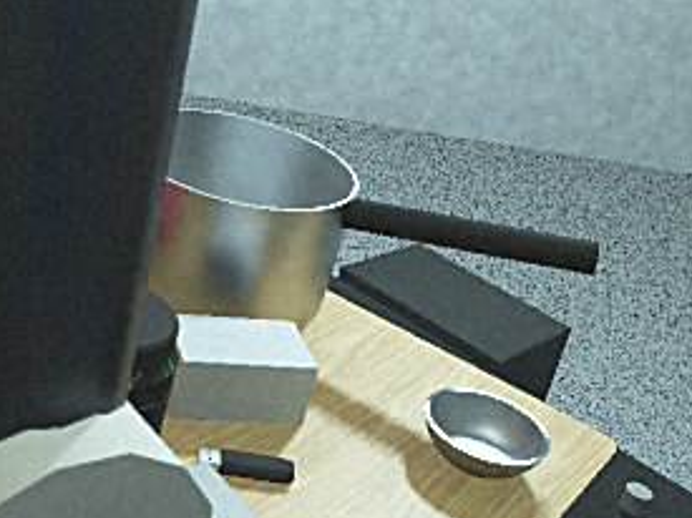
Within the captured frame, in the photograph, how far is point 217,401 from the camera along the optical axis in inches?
28.62

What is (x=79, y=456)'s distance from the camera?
31.2 centimetres

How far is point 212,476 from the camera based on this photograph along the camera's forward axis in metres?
0.59

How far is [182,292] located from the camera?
81.3cm

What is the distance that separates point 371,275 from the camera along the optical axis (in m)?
1.97

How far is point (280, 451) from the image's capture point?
2.372ft
